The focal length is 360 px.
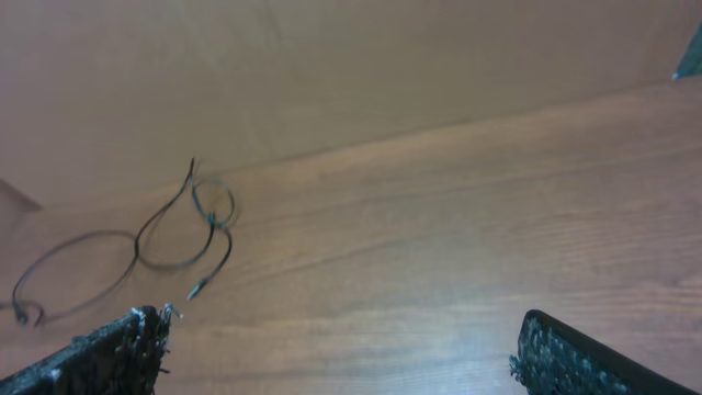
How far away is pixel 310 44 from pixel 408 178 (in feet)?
0.964

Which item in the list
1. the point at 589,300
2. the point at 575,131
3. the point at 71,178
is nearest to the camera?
the point at 589,300

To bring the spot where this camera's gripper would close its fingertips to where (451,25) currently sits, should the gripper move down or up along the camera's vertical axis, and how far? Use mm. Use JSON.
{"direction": "up", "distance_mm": 312}

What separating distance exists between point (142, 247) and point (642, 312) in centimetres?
86.5

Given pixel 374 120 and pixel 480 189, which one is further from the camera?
pixel 374 120

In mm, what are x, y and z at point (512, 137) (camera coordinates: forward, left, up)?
(660, -307, 108)

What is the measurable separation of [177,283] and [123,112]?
36.8 centimetres

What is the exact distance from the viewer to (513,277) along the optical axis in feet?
1.643

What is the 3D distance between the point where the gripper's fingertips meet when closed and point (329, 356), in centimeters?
45.3

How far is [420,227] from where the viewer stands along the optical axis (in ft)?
1.949

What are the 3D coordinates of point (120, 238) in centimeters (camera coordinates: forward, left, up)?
(79.6, 51.4, -9.7)

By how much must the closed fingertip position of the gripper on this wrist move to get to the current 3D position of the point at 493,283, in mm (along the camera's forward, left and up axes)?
(409, -206, -90)

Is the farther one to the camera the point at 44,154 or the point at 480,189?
the point at 44,154

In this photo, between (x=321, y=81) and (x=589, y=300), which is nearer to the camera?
(x=589, y=300)

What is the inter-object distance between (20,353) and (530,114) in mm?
1069

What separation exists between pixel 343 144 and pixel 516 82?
1.164 feet

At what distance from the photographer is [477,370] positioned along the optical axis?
0.442m

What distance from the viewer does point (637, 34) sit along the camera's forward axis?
0.584m

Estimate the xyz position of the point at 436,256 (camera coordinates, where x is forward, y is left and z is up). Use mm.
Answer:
(555, -137, -94)

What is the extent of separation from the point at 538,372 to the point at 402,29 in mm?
593

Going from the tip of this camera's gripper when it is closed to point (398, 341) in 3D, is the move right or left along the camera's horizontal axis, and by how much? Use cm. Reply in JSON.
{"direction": "right", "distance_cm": 7.0}

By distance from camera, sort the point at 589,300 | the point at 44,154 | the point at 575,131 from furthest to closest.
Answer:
the point at 44,154
the point at 575,131
the point at 589,300

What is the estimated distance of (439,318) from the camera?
49.4 centimetres

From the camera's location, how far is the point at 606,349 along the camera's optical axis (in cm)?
6.9

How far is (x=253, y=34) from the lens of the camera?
596mm

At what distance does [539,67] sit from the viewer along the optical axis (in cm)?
63.0

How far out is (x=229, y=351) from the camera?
55.0 centimetres
